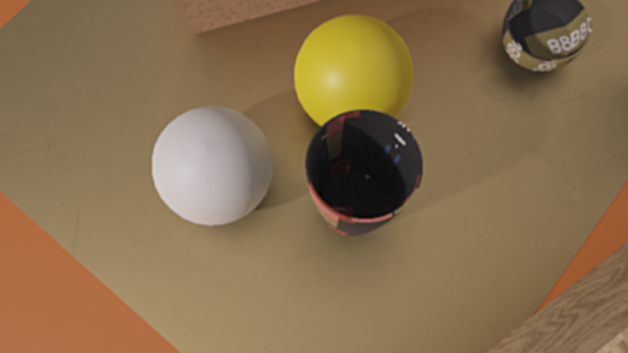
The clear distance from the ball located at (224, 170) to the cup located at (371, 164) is 2.3 cm.
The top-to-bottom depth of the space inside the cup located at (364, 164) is 7.5 cm.
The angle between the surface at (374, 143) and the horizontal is 84 deg.
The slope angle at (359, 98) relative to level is 47 deg.
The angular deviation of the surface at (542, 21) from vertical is 90 deg.
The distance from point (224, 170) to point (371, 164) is 8.7 cm.
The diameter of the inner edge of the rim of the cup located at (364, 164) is 5.2 cm.
